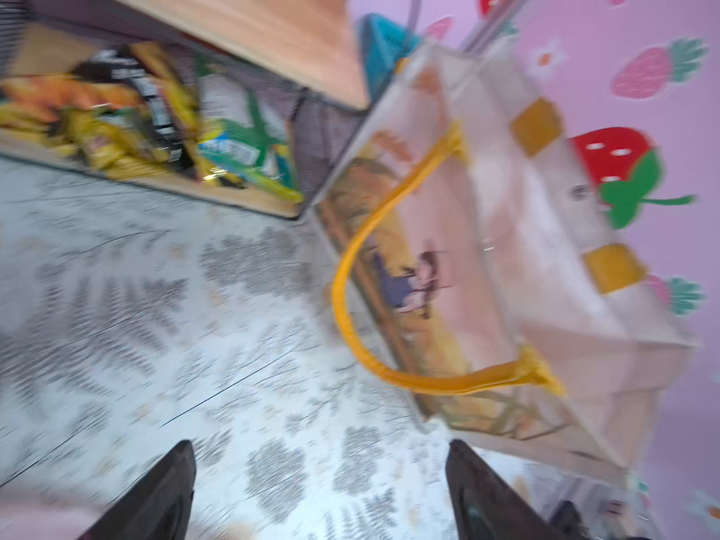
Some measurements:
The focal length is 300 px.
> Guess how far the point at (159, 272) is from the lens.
27.1 cm
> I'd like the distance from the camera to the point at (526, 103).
31.9 cm
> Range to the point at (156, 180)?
29.0 cm
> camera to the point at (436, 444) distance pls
38.0 cm
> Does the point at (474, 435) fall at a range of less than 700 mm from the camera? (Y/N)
Y
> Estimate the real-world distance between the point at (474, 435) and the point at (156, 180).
40.0 cm
